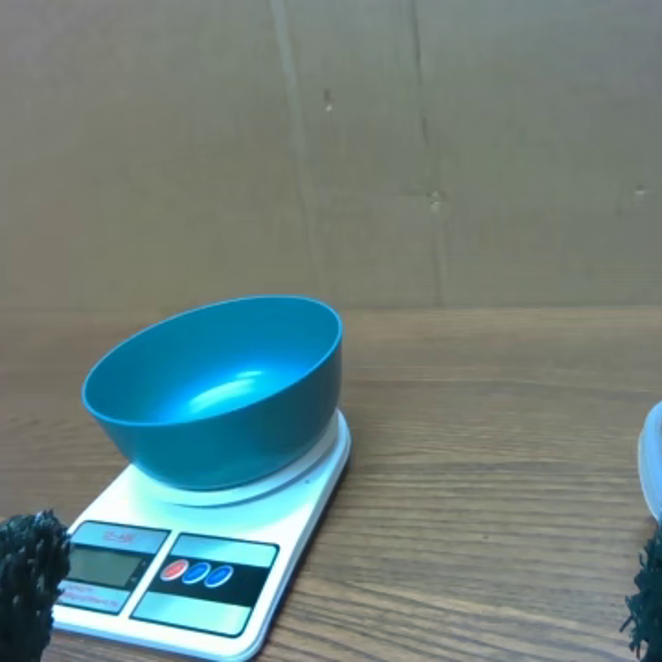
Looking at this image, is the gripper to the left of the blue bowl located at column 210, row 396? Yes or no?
no
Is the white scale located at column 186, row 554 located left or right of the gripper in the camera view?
left
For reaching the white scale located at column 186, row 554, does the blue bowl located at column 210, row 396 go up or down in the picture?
down
